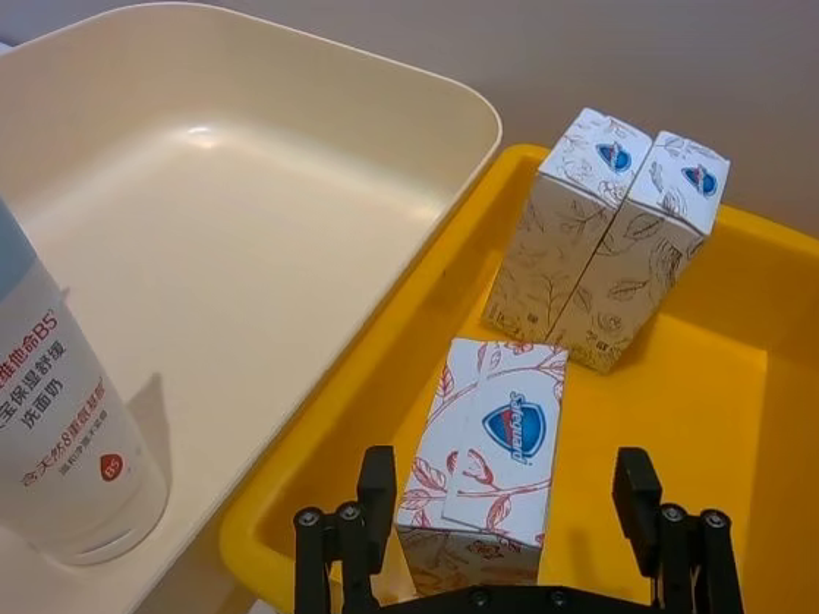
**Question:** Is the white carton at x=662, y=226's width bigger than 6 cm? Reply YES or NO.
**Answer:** NO

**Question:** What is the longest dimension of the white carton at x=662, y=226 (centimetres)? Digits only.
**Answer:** 11.2

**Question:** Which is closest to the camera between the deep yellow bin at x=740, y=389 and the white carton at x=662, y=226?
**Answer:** white carton

